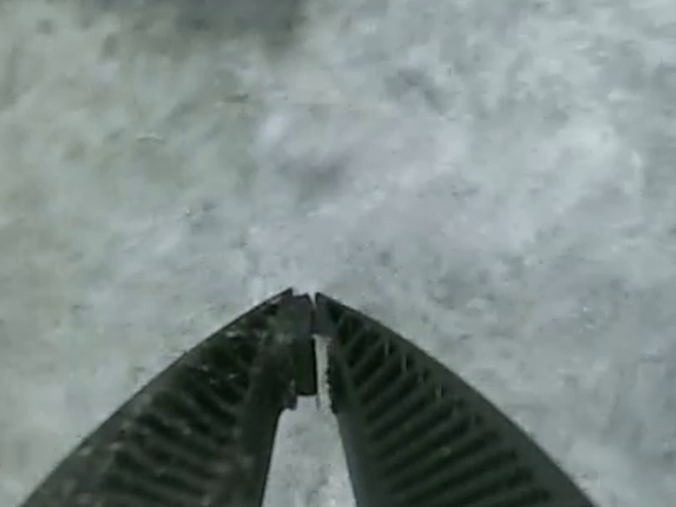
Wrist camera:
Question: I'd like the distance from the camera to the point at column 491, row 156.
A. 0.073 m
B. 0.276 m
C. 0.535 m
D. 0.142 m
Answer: D. 0.142 m

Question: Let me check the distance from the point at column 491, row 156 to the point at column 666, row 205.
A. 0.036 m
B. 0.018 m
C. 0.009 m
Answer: A. 0.036 m

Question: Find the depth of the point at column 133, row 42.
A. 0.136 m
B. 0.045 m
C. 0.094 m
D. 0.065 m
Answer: A. 0.136 m

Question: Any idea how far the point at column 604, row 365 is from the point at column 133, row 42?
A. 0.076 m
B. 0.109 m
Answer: B. 0.109 m

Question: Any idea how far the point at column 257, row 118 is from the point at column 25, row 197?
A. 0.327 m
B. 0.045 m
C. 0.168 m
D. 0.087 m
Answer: B. 0.045 m

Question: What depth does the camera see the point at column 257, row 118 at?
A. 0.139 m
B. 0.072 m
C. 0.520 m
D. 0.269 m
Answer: A. 0.139 m

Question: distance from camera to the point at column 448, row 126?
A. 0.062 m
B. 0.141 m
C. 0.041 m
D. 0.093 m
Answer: B. 0.141 m

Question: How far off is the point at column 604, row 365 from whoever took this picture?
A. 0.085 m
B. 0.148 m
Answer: B. 0.148 m

